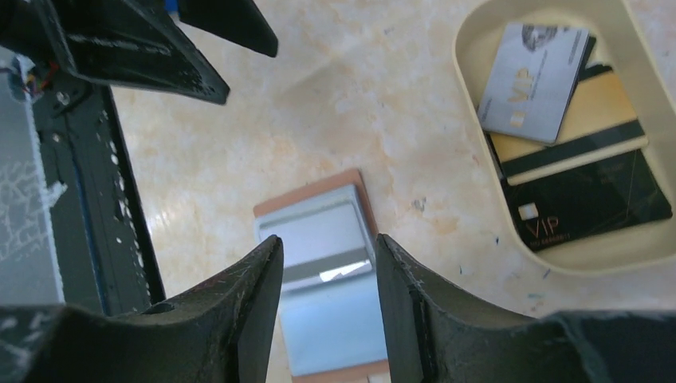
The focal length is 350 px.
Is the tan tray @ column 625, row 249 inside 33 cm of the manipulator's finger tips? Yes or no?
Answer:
Yes
